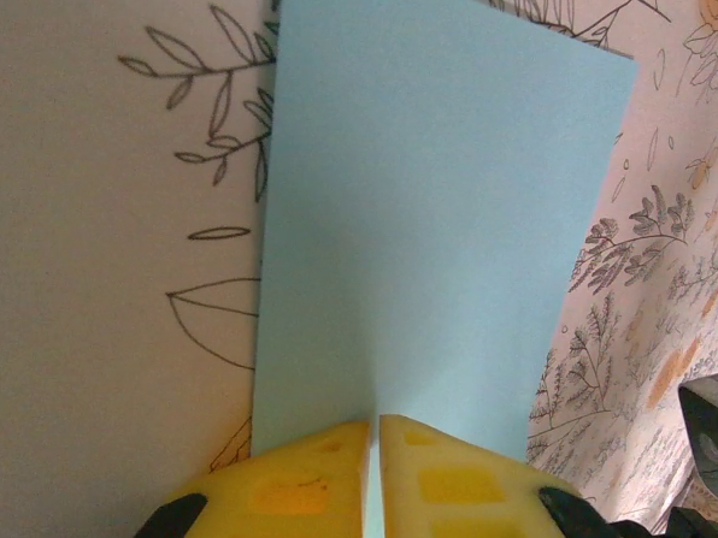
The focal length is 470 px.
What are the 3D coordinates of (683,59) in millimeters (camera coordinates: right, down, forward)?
(91, -58, 129)

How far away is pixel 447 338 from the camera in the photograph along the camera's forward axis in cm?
9.9

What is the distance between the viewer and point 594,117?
106 mm

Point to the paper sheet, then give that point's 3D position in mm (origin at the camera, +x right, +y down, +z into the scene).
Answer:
(443, 219), at (15, -9, 85)

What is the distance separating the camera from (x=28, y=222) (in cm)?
4.5

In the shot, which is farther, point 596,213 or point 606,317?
point 606,317

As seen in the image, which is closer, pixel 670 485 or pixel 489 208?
pixel 489 208

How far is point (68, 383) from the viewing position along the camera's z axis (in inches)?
2.09

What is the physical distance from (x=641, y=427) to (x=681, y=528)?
111 millimetres

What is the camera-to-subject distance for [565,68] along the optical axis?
92mm

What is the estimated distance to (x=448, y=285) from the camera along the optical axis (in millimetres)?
93

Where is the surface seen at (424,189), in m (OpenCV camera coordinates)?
(0.011, -0.013, 0.079)

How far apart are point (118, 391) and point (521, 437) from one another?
0.416 ft

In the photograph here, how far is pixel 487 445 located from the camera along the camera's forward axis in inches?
5.23

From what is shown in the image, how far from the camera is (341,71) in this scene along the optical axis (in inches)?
2.40

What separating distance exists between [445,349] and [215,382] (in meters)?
0.052

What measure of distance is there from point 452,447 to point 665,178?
130mm
